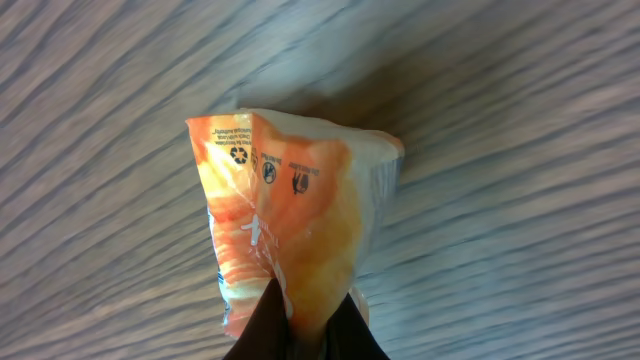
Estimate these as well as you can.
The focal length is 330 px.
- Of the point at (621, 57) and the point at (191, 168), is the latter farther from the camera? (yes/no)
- yes
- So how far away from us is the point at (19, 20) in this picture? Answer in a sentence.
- The range from the camera to the point at (19, 20) is 11 centimetres.
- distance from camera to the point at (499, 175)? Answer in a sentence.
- The distance from the camera to the point at (499, 175) is 10 centimetres.
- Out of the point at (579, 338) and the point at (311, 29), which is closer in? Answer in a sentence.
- Between the point at (579, 338) and the point at (311, 29), the one that comes first in depth is the point at (311, 29).
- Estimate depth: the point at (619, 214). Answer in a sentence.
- From the look of it, the point at (619, 214) is 10 centimetres from the camera.
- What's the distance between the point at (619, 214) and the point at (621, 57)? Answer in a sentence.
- Between the point at (619, 214) and the point at (621, 57), the distance is 5 centimetres.
